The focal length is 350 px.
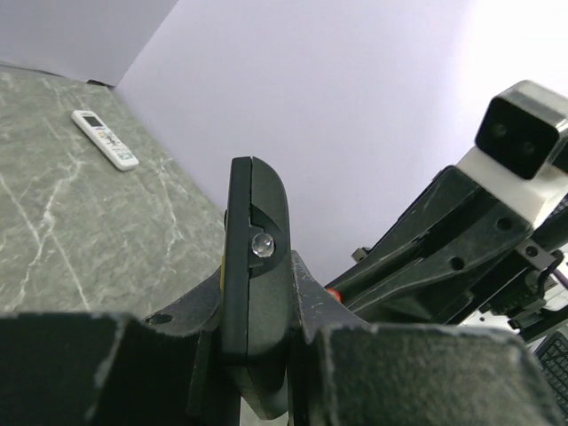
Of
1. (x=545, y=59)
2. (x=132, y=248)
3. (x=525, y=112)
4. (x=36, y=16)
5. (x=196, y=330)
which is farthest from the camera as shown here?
(x=545, y=59)

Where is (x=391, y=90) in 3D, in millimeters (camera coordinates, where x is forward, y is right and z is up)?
(695, 219, 251)

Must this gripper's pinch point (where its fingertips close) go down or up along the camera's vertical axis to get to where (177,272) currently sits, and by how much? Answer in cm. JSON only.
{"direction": "down", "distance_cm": 7.2}

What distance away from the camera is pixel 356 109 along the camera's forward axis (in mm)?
718

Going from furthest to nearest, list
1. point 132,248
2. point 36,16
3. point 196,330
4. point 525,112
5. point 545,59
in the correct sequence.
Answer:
1. point 545,59
2. point 36,16
3. point 132,248
4. point 525,112
5. point 196,330

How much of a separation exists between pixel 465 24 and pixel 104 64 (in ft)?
2.410

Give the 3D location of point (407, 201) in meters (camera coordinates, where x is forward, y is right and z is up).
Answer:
(0.740, 0.267, 0.028)

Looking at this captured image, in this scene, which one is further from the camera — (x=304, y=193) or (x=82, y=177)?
(x=304, y=193)

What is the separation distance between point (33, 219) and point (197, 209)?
331 millimetres

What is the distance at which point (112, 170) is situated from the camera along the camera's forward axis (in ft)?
1.959

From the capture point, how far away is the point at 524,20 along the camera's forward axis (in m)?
0.625

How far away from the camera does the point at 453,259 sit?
188mm

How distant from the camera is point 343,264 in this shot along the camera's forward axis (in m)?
0.803

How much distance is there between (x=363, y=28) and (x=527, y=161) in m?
0.592

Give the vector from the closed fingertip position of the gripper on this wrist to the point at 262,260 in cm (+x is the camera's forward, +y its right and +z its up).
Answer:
(-7.8, 0.2, 0.8)

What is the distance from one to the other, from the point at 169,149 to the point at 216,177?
0.130 m

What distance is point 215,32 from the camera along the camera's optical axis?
741 mm

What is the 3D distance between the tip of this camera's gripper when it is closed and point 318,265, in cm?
68.0

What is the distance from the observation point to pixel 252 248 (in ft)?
0.238

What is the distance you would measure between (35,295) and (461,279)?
403mm

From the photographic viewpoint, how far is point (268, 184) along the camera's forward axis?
0.079 meters

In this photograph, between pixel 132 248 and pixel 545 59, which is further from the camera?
pixel 545 59

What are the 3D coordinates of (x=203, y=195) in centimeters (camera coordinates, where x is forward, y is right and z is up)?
(78.0, -17.7, 4.4)

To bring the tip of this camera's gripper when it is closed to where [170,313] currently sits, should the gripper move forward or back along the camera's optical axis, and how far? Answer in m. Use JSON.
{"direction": "back", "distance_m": 0.071}

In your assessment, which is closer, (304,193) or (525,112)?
(525,112)

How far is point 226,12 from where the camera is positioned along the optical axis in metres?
0.726

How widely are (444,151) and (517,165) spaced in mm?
548
